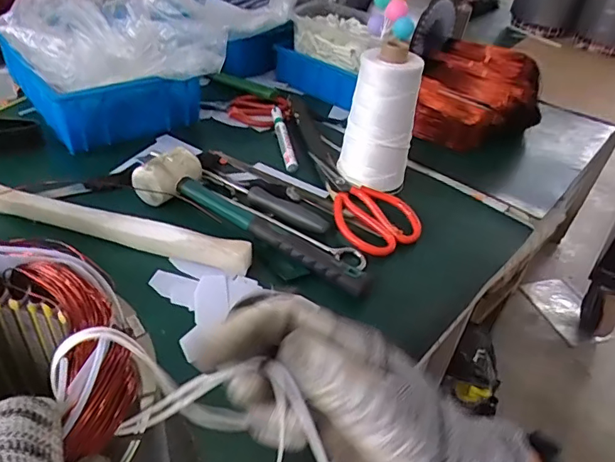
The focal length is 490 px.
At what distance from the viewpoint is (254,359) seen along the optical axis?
215mm

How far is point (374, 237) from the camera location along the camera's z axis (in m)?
0.544

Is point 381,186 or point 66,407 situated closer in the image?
point 66,407

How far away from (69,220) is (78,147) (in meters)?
0.162

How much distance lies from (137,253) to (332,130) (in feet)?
1.135

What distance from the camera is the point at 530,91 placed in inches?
29.72

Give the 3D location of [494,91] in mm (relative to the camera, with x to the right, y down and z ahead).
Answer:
(272, -203, 718)

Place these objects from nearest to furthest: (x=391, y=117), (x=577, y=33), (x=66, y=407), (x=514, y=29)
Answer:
(x=66, y=407) < (x=391, y=117) < (x=577, y=33) < (x=514, y=29)

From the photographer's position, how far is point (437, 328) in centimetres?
47.5

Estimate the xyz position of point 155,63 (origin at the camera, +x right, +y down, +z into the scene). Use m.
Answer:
(-0.192, -0.211, 0.622)

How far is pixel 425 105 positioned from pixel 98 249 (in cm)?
49.2

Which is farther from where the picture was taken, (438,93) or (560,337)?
(560,337)

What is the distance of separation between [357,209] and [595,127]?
57.0 cm

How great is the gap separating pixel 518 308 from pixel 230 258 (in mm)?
1247

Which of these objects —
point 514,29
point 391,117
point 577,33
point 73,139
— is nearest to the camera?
point 391,117

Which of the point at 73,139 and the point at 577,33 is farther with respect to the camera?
the point at 577,33

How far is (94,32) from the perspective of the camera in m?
0.648

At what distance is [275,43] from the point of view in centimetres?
77.8

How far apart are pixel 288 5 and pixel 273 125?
0.199 meters

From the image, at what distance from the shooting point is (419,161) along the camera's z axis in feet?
2.255

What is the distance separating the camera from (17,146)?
26.01 inches

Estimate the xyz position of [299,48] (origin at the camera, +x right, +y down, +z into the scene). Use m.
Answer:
(-0.013, -0.283, 0.765)

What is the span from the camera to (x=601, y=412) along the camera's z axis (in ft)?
4.168
